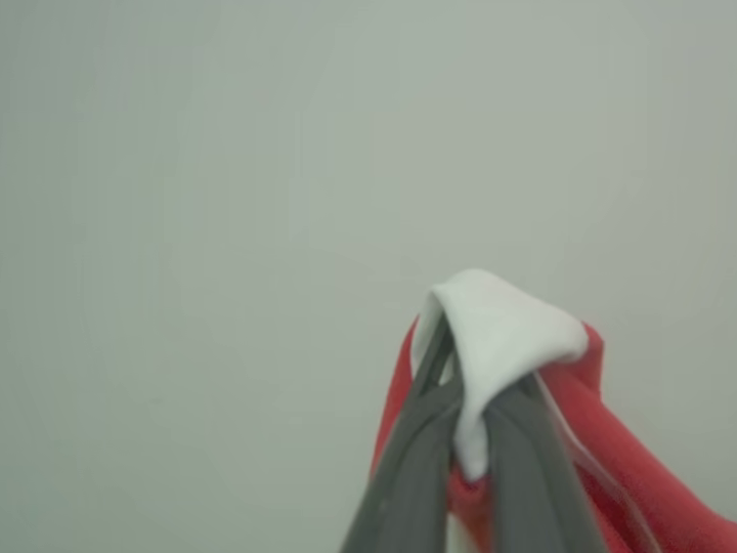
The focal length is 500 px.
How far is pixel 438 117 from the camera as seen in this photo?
512 millimetres

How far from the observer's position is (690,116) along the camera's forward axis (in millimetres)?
492

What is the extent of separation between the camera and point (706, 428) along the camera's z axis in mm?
530

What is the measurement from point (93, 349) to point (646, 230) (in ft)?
1.99

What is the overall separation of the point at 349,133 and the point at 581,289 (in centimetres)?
29.9

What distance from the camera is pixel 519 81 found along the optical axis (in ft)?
1.64

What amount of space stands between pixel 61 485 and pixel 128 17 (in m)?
0.48

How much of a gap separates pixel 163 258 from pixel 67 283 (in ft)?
0.33

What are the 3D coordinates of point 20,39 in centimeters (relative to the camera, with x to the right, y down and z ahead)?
(-30.3, -20.9, 49.9)

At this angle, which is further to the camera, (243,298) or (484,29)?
(243,298)

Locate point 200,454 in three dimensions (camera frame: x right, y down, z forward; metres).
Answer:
(-0.181, 0.195, 0.572)

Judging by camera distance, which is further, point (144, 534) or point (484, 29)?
point (144, 534)

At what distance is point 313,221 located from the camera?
21.05 inches

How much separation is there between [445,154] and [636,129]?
0.21m

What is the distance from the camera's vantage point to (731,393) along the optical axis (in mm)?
524

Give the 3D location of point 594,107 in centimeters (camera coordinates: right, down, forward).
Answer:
(23.8, -18.2, 49.9)

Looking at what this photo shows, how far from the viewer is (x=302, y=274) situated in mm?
543

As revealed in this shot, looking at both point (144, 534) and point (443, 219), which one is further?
point (144, 534)

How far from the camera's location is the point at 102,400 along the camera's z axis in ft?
1.88

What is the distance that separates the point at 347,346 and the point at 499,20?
0.37 meters

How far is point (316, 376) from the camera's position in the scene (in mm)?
554
